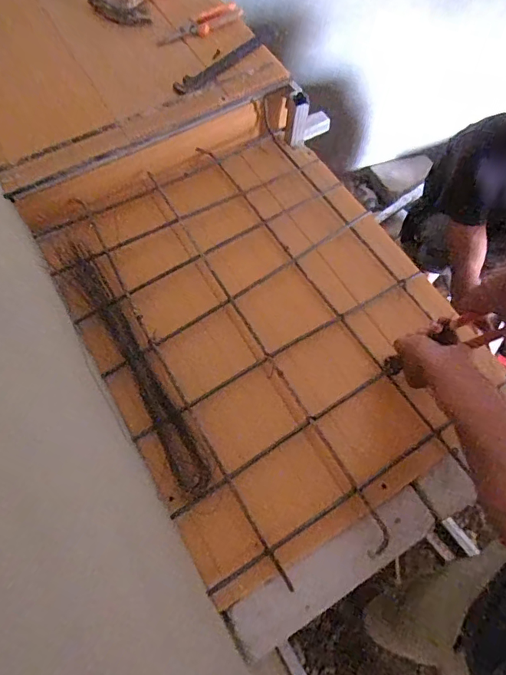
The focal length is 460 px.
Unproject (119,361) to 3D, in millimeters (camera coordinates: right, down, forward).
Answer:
(-202, 37, 700)

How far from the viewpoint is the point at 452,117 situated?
68.57 inches

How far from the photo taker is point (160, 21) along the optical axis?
0.961 m

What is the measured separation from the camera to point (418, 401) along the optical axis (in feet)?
2.183

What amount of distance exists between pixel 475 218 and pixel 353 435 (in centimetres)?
92.6

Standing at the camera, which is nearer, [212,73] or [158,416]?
[158,416]

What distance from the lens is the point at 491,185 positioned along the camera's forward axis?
3.959ft

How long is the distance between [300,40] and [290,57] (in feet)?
0.224

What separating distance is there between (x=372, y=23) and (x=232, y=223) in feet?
3.341

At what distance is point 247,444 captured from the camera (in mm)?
658

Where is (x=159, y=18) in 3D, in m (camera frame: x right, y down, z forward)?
(-0.195, -0.664, 0.957)

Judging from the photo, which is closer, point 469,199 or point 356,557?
point 356,557

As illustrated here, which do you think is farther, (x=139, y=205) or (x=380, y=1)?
(x=380, y=1)

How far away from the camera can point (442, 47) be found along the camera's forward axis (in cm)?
150.7

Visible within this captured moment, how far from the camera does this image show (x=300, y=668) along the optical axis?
3.852ft

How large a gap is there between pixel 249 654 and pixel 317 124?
0.935 meters

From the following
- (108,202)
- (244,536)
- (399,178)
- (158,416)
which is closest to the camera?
(244,536)

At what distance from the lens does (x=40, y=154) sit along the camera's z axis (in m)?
0.755

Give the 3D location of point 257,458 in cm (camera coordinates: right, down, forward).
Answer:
(0.6, 16.8, 64.2)

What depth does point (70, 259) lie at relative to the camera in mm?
757

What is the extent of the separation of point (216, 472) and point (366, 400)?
0.779 feet

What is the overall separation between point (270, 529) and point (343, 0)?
1.415m

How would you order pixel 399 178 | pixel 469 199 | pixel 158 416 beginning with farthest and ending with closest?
pixel 399 178 → pixel 469 199 → pixel 158 416
